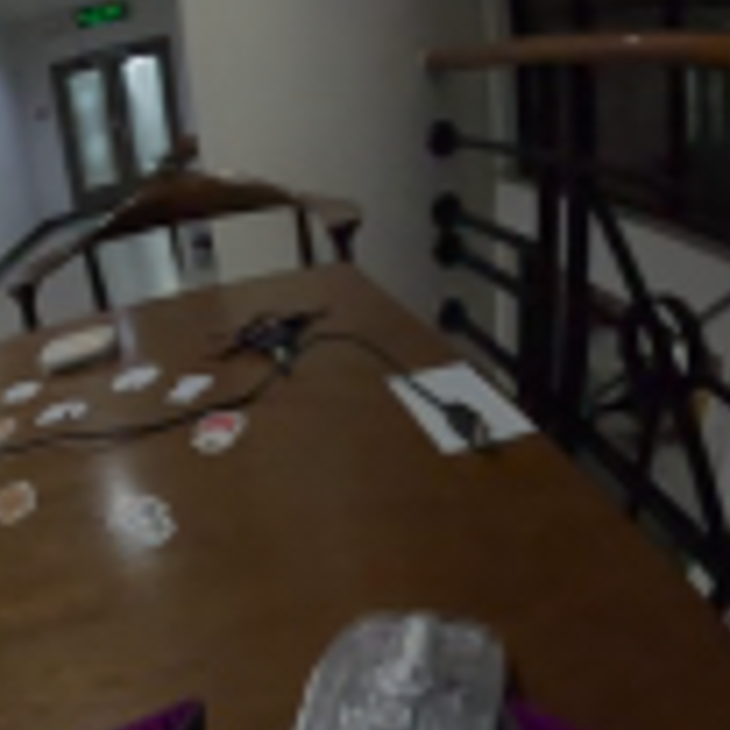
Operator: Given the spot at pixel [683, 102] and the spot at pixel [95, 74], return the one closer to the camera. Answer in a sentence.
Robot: The nearer one is the spot at pixel [683, 102].
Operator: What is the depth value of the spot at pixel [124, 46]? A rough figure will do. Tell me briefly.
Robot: Close to 5.9 m.
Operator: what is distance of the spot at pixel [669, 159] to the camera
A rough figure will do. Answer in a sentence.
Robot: Its depth is about 4.0 m.
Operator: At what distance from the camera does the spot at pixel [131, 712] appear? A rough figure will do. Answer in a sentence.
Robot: I'd estimate 0.2 m.
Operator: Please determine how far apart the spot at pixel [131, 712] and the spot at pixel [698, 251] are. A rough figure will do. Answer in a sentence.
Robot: It comes to 3.8 m.
